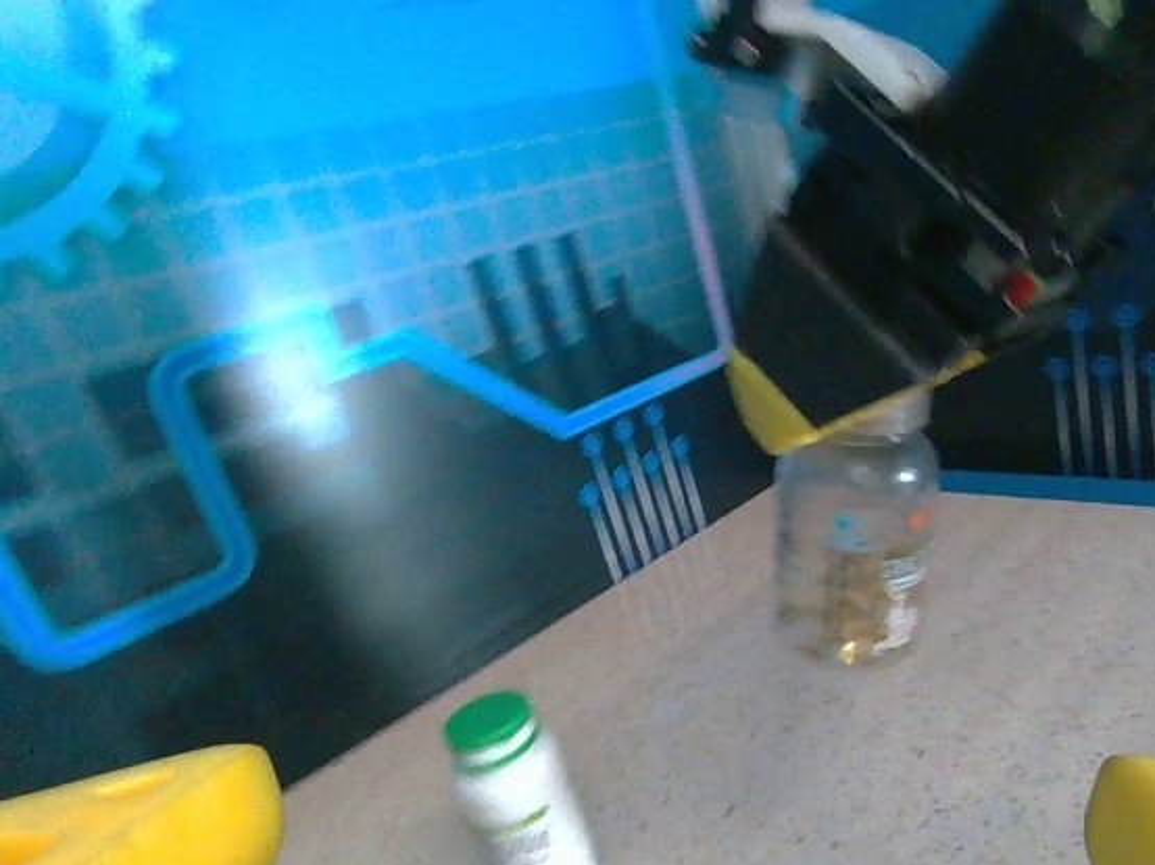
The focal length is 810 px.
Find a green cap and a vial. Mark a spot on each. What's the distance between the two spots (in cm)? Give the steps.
Green cap: at (493, 718), depth ≈ 35.2 cm
Vial: at (511, 782), depth ≈ 34.4 cm
Difference across the image ≈ 2.7 cm
Depth difference = 35.2 − 34.4 = 0.8 cm
Straight-line distance = √(difference across the image² + depth difference²) = √(2.7² + 0.8²) = 2.8 cm
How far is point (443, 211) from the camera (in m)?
0.60
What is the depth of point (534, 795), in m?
0.35
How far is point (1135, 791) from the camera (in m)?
0.08
